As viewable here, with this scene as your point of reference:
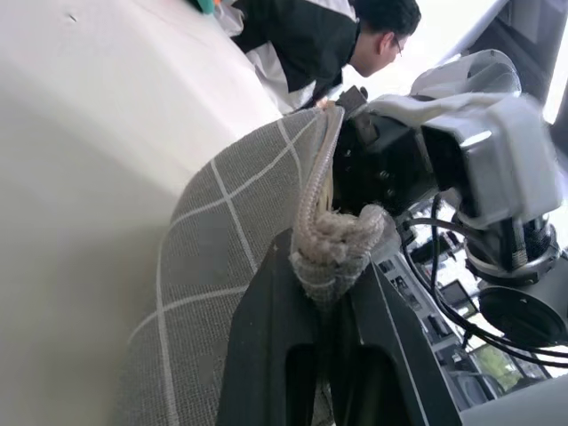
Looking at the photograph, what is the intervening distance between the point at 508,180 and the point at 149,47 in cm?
32.2

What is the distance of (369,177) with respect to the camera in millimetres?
177

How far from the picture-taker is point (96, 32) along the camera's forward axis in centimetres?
25.6

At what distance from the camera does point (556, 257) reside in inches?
10.37

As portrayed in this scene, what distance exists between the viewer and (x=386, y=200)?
18.0cm

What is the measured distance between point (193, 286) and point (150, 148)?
152 millimetres

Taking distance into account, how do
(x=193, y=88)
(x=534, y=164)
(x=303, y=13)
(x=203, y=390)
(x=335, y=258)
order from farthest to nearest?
(x=303, y=13) > (x=193, y=88) > (x=534, y=164) > (x=203, y=390) > (x=335, y=258)

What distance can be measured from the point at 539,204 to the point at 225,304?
116mm

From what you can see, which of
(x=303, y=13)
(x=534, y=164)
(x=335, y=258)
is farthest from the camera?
(x=303, y=13)

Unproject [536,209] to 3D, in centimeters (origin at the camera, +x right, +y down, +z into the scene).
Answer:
(9.2, -0.1, 12.5)

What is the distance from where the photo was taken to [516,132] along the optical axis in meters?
0.119

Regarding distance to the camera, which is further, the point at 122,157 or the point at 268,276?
the point at 122,157

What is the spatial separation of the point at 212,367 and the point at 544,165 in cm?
12.9

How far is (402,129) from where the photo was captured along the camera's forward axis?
0.550 ft

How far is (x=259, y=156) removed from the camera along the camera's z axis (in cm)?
13.9

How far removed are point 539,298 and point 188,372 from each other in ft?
0.904

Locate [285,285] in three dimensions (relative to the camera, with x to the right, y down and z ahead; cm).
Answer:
(0.0, 1.4, 6.6)

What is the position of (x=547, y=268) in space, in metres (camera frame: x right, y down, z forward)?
(0.200, 0.042, 0.261)

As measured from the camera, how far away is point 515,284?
0.270m

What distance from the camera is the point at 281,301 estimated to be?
0.205ft

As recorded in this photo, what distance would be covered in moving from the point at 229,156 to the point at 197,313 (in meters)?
0.070

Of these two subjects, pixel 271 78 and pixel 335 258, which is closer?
pixel 335 258

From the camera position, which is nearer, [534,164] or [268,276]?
[268,276]
